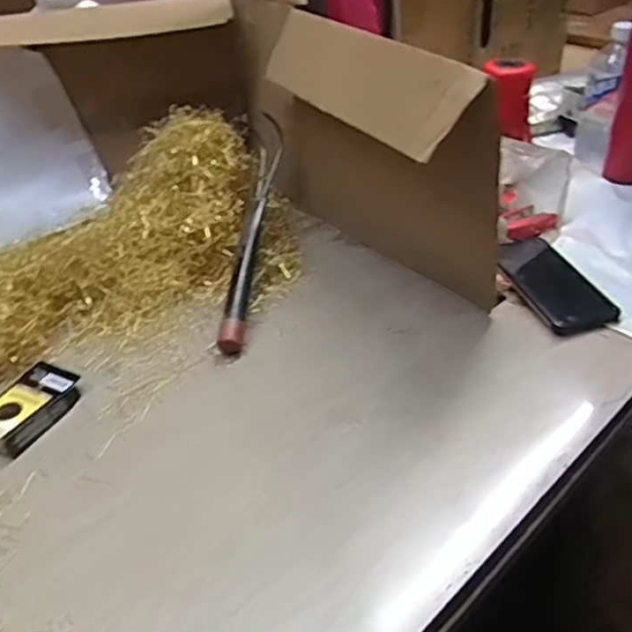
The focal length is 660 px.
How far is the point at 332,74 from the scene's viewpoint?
710mm

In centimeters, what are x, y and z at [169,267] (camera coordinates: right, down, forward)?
(-17.1, -5.7, 78.0)

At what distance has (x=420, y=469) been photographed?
55.5 centimetres

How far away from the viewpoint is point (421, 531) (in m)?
0.507

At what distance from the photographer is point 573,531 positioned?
0.734 metres

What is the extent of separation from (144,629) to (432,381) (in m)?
0.331

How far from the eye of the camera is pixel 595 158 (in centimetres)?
107.2

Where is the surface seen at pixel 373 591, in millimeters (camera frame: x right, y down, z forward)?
(41, 199, 468)

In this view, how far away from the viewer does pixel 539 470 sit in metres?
0.536

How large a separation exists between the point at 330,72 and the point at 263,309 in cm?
26.9

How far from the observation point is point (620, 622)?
717mm

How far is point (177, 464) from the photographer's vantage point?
568 millimetres

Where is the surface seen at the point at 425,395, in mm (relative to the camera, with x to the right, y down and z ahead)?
(104, 75, 619)

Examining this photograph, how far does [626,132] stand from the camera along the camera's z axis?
1021mm

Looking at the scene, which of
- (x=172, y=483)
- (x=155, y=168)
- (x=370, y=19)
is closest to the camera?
(x=172, y=483)

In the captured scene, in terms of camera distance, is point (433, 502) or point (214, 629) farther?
point (433, 502)

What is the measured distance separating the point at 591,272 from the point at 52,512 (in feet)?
1.992

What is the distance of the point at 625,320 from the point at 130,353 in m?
0.524

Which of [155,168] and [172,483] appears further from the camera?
[155,168]

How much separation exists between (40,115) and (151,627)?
29.66 inches

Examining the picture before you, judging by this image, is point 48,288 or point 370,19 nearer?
point 48,288

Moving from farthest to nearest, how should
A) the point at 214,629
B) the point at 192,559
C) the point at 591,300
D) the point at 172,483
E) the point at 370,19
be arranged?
the point at 370,19 > the point at 591,300 > the point at 172,483 > the point at 192,559 > the point at 214,629

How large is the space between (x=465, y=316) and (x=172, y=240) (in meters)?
0.350
